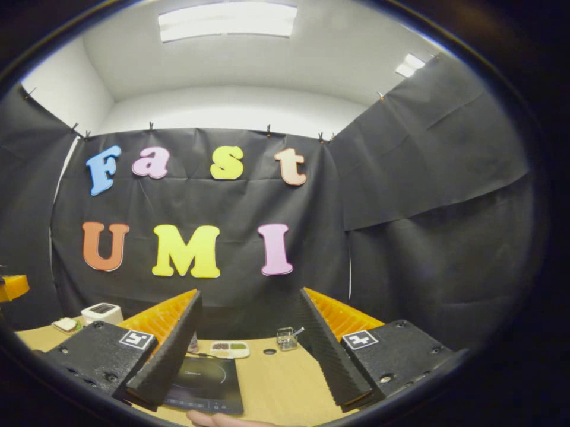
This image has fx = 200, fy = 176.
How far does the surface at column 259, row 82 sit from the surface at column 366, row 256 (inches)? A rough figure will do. roughly 96 inches
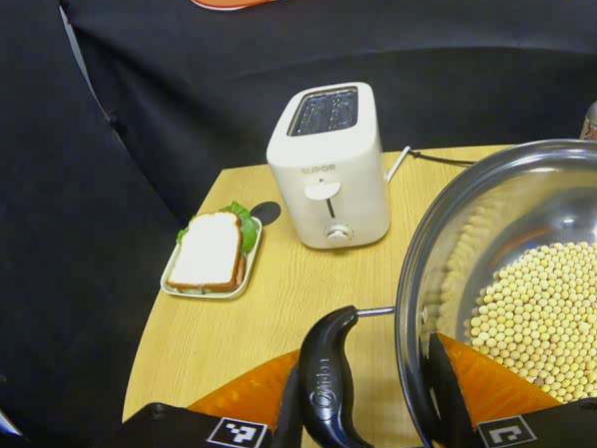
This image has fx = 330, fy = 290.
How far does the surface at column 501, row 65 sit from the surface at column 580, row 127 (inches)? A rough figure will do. roughly 10 inches
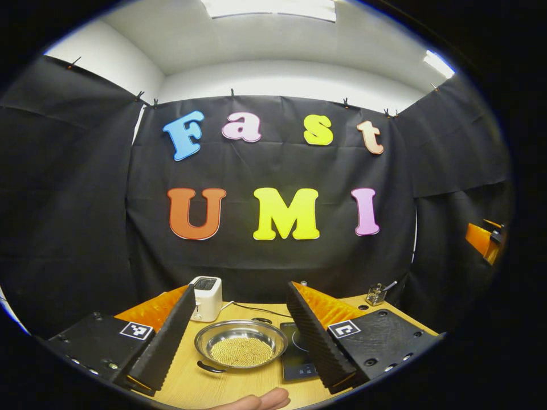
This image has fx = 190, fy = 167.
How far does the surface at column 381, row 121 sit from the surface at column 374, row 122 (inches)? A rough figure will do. roughly 4 inches
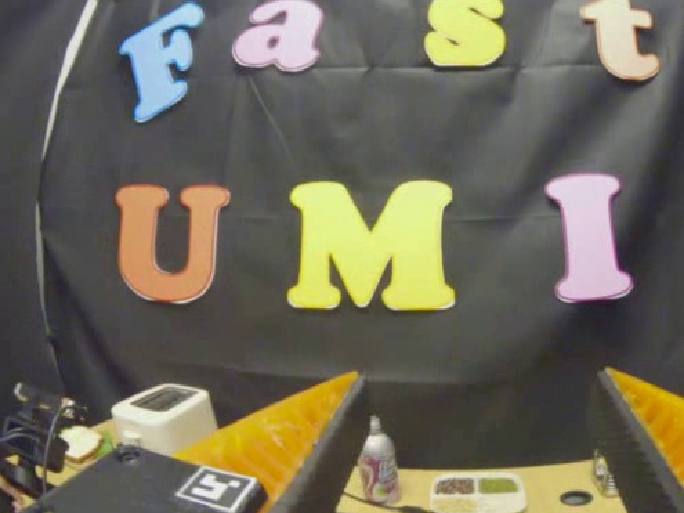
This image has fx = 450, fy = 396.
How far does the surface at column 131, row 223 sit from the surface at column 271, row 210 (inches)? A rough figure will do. roughly 16 inches
